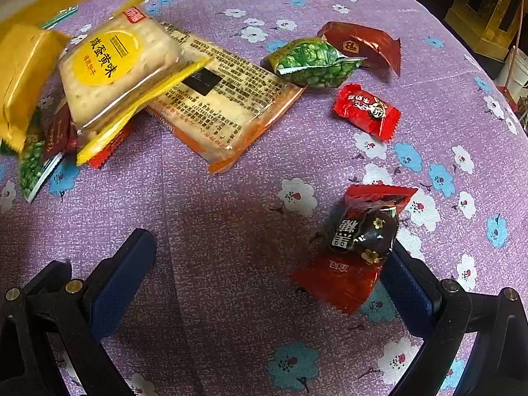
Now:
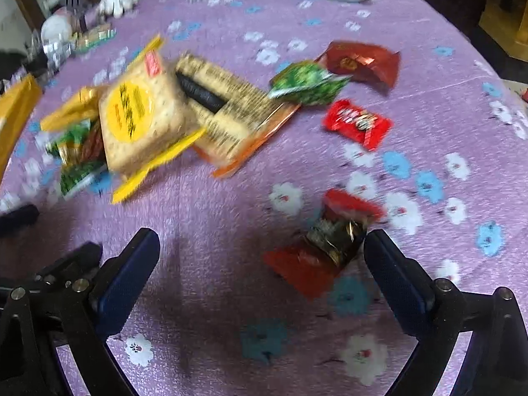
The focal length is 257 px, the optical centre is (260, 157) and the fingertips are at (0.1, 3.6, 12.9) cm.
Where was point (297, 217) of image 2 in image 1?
[313, 219]
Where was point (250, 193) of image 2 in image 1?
[254, 191]
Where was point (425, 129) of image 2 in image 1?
[430, 120]
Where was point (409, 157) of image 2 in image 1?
[419, 149]
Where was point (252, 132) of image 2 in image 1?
[256, 115]
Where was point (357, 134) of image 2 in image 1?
[368, 123]
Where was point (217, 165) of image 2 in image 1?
[213, 157]
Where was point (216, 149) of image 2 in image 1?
[212, 136]
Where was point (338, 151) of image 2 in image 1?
[348, 141]
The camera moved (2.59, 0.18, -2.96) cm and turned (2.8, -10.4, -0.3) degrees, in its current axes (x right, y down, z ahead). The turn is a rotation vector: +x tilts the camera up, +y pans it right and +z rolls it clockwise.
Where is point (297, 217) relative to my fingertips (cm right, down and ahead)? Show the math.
In image 1: (313, 219)
Lens distortion: small
Corrected for the turn = (313, 219) rotated by (-2.8, 10.4, 0.3) degrees = (365, 237)
Shift in x = 365 - 297 = 68 px
Pixels from centre = 365 - 260 = 105 px
Depth = (focal length × move right - pixels from centre × move ahead) / shift = (257 × 2.59 - 105 × (-2.96)) / 68 = (665.63 - (-310.8)) / 68 = 976.43 / 68 = 14.4 cm
Right of the camera = (x - centre x) × depth / focal length = (297 - 260) × 14.4 / 257 = 2.1 cm
Down from the camera = (y - centre y) × depth / focal length = (217 - 157) × 14.4 / 257 = 3.4 cm
From the fingertips = (right, down, depth) - fingertips = (2.1, 3.4, 14.4) - (0.1, 3.6, 12.9) = (2.0, -0.2, 1.5) cm
Between the fingers? maybe
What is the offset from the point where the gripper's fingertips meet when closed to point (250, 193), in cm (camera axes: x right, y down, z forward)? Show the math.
In image 1: (254, 191)
Lens distortion: small
Corrected for the turn = (254, 191) rotated by (-2.8, 10.4, 0.3) degrees = (301, 205)
Shift in x = 301 - 250 = 51 px
Pixels from centre = 301 - 260 = 41 px
Depth = (focal length × move right - pixels from centre × move ahead) / shift = (257 × 2.59 - 41 × (-2.96)) / 51 = (665.63 - (-121.36)) / 51 = 786.99 / 51 = 15.4 cm
Right of the camera = (x - centre x) × depth / focal length = (250 - 260) × 15.4 / 257 = -0.6 cm
Down from the camera = (y - centre y) × depth / focal length = (193 - 157) × 15.4 / 257 = 2.2 cm
From the fingertips = (right, down, depth) - fingertips = (-0.6, 2.2, 15.4) - (0.1, 3.6, 12.9) = (-0.7, -1.4, 2.5) cm
Between the fingers? no
